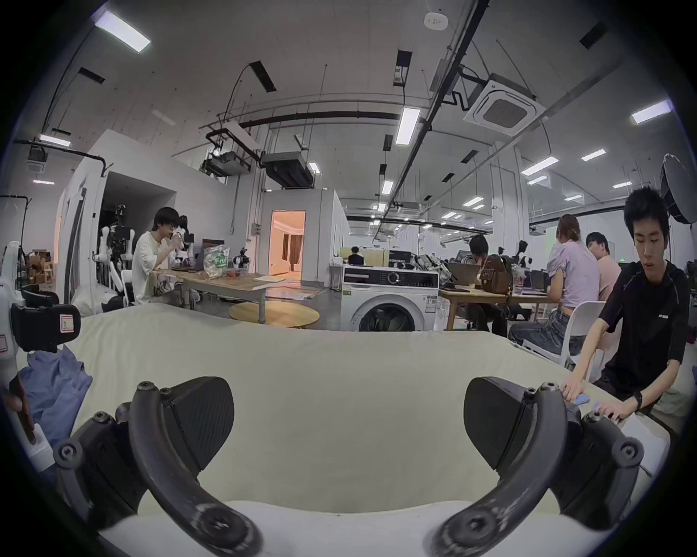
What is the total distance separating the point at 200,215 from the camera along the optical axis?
4.250 meters

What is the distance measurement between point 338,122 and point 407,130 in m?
3.146

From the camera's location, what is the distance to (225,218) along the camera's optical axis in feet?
17.087

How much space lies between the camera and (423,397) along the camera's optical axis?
411 mm

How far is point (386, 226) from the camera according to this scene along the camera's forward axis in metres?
7.614

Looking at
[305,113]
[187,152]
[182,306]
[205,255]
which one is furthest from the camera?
[187,152]

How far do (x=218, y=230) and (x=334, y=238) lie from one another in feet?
11.795

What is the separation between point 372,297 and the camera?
3.911 ft

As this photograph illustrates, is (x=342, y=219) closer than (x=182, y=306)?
No

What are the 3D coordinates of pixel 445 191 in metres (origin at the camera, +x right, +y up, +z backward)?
(4.011, 3.631, -7.481)

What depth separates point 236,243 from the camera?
5421 millimetres

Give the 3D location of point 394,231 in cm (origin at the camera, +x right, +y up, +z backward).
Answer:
(173.3, 181.3, -760.4)

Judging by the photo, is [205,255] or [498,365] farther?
[205,255]

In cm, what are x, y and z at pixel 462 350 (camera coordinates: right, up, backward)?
(43.7, -27.4, -68.3)

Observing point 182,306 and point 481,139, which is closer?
point 182,306

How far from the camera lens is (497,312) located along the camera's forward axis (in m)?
1.664

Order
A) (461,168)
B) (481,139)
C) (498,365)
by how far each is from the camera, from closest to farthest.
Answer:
1. (498,365)
2. (481,139)
3. (461,168)

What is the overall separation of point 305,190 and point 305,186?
0.117m

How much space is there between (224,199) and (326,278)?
12.899ft

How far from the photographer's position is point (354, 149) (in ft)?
20.780

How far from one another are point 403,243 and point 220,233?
620.4 cm

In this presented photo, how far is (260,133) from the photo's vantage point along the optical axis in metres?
4.802

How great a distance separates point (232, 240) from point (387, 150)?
5.947 metres
